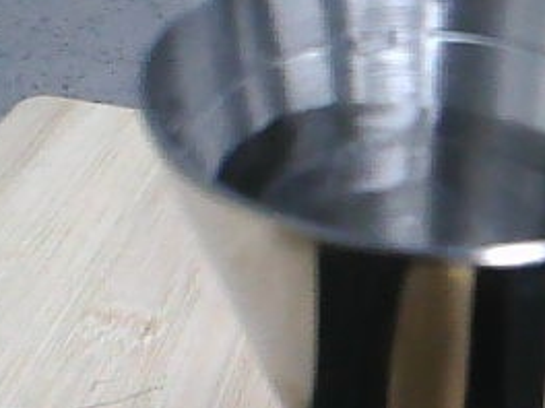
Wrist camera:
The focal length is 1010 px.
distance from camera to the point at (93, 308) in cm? 25.6 centimeters
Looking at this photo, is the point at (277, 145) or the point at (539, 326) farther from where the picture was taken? the point at (277, 145)
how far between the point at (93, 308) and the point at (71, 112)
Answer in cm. 9.8 centimeters
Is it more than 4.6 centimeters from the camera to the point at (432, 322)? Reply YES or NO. YES
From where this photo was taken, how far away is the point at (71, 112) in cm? 33.5 centimeters
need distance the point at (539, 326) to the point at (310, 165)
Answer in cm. 3.8 centimeters
